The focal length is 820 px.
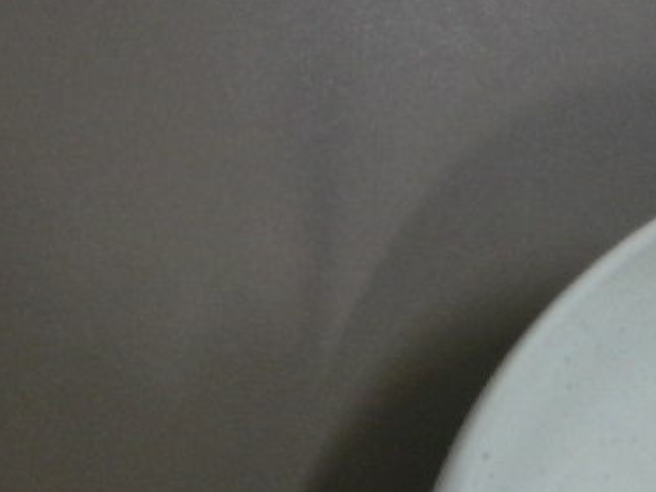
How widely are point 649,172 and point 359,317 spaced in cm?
8.3

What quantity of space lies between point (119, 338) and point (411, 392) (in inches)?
2.32

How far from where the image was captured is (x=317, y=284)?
0.523ft

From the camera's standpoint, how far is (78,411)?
5.56 inches

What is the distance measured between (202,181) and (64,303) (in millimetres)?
33

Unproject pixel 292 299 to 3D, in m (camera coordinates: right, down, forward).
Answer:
(-0.007, 0.010, 0.157)

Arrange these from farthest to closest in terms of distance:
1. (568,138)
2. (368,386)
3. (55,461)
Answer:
1. (568,138)
2. (368,386)
3. (55,461)

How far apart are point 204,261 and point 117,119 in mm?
30

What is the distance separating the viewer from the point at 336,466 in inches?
6.24

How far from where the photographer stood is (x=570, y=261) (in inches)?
7.24

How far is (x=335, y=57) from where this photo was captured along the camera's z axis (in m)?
0.164

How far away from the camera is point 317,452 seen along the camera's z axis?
0.157 metres

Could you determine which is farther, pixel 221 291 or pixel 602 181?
pixel 602 181

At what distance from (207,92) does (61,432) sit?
66 millimetres

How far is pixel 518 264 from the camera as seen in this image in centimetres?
17.8

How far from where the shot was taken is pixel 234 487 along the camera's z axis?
15.1 cm

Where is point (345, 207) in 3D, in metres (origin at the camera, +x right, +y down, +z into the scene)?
(0.003, -0.007, 0.163)

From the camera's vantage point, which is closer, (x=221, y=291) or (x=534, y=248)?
(x=221, y=291)

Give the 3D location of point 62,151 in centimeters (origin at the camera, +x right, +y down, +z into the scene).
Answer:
(-4.6, -1.6, 14.3)

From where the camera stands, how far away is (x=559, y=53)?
186 millimetres

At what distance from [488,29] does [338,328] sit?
0.073m

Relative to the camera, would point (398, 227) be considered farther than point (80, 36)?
Yes

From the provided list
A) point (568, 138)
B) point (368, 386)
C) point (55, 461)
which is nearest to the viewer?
point (55, 461)
